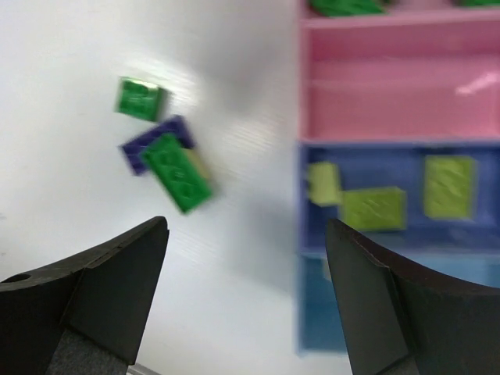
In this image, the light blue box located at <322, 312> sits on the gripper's right.
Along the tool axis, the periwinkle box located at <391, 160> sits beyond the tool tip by 10.2 centimeters.
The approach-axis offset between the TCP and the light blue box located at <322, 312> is 0.6 centimeters.
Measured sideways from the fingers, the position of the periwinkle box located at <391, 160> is 11.9 centimeters to the right.
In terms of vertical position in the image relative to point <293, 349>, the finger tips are further up.
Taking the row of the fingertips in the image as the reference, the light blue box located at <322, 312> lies below it.
